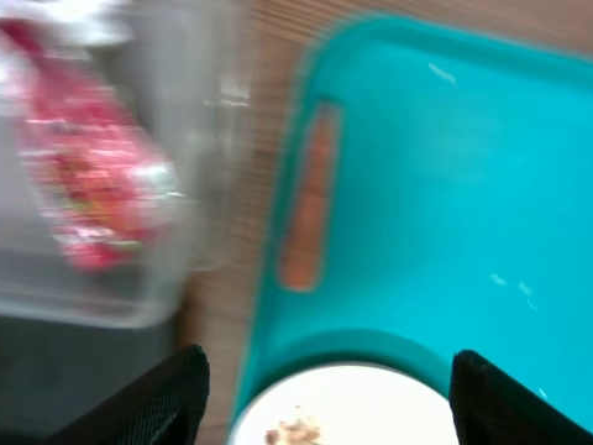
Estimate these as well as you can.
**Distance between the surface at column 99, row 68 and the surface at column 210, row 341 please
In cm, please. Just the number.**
20.4

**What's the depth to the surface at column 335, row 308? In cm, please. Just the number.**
28.9

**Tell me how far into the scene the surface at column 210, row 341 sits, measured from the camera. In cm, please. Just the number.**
30.7

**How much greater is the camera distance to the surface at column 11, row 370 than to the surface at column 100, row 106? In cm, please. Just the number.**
10.2

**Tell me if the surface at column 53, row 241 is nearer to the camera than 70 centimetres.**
yep

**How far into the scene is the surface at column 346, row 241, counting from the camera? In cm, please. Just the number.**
27.7

